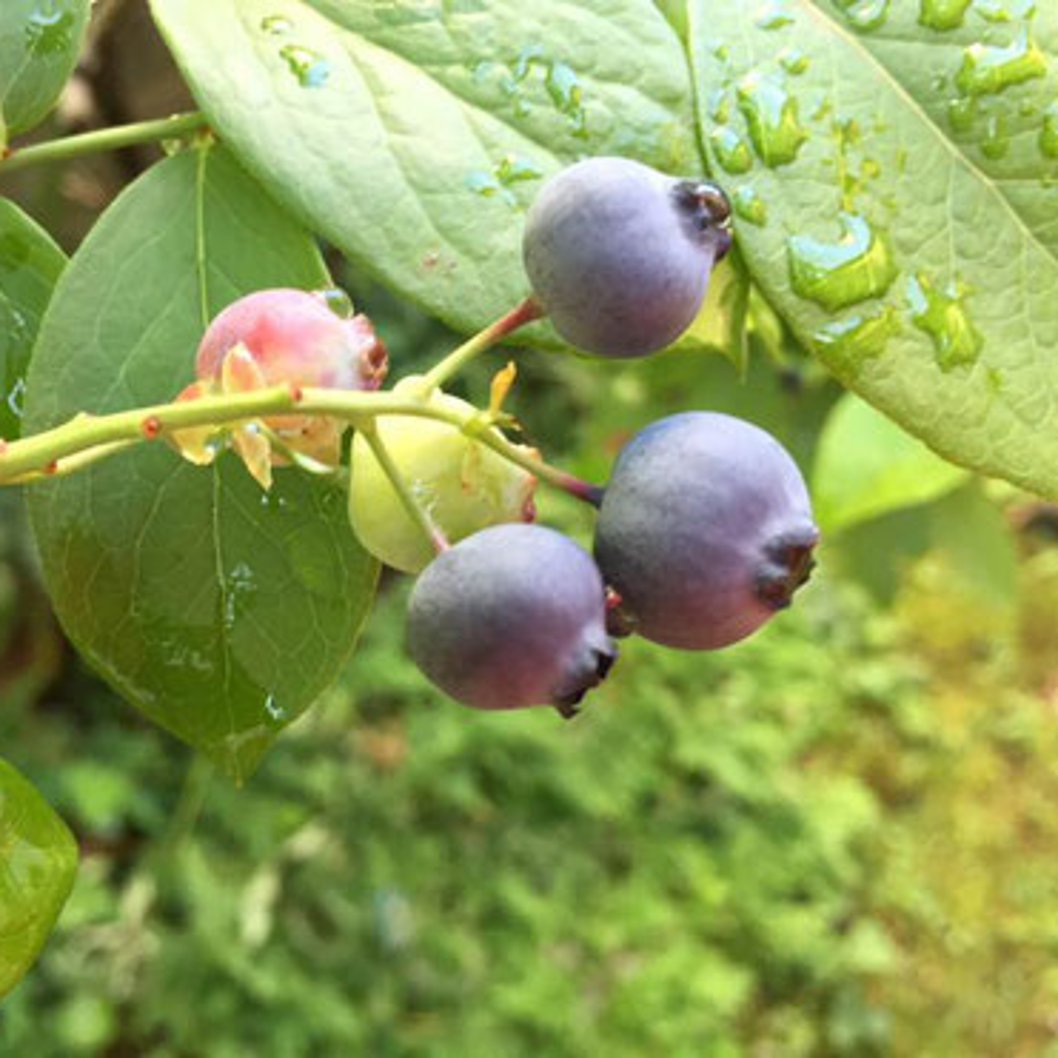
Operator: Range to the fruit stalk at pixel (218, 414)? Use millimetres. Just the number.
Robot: 125
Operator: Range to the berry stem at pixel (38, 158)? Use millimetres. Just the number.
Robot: 158
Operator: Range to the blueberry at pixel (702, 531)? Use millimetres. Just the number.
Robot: 122
